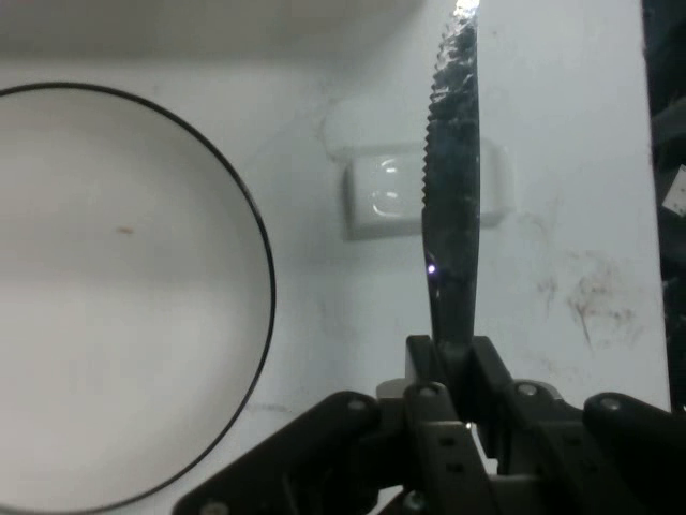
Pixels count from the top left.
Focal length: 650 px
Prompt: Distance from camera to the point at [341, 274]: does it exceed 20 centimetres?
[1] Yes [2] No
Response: [1] Yes

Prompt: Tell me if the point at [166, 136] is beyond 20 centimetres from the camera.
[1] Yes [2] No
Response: [1] Yes

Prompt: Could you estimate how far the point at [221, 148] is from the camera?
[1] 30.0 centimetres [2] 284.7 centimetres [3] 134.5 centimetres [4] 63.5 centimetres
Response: [1] 30.0 centimetres

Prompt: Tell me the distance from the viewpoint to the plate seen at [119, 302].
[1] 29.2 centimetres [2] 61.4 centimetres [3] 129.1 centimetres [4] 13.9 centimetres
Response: [1] 29.2 centimetres

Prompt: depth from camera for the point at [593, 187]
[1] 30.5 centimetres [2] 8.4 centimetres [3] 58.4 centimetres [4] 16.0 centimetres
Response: [1] 30.5 centimetres

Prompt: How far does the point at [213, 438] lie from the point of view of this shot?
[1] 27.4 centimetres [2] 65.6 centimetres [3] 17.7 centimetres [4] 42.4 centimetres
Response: [1] 27.4 centimetres

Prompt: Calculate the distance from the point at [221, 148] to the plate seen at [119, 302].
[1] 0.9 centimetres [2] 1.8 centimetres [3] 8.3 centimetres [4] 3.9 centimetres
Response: [3] 8.3 centimetres

